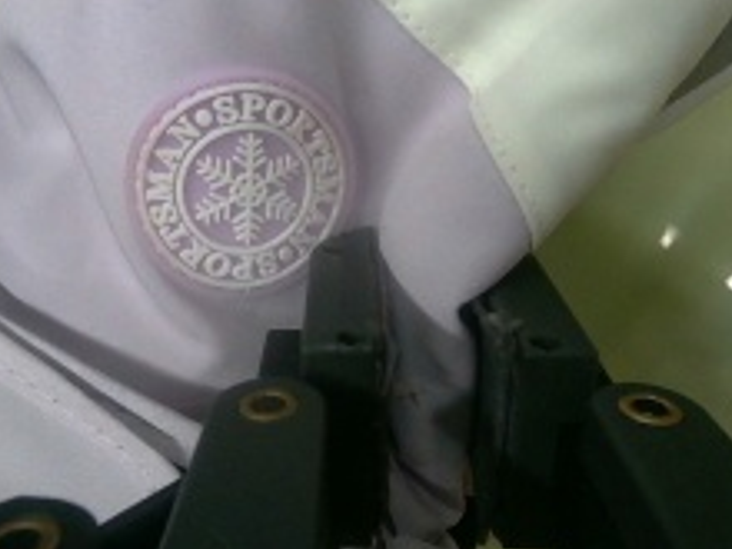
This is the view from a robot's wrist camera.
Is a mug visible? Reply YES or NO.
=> NO.
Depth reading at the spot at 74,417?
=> 3.6 in.
